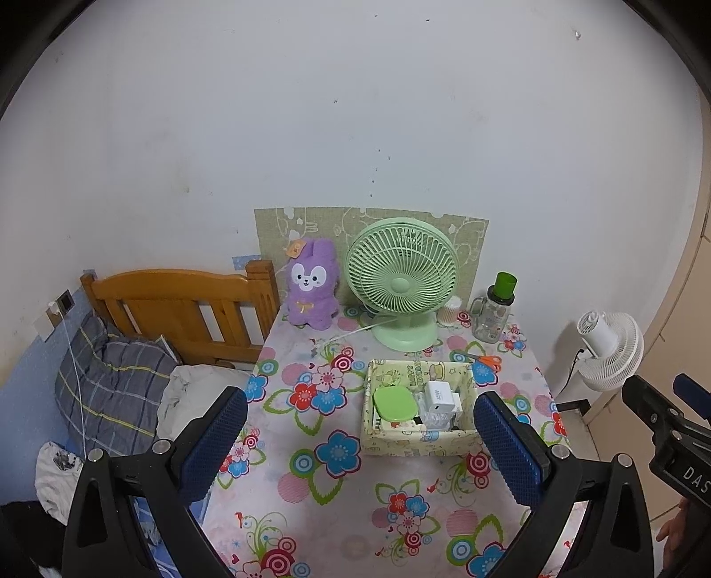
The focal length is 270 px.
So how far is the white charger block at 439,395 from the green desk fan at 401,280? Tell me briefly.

~22.0 centimeters

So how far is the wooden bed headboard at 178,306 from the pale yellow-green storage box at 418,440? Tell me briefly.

~84.6 centimeters

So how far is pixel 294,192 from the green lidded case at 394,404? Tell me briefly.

~52.2 centimeters

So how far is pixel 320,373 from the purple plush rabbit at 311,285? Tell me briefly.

~21.1 centimeters

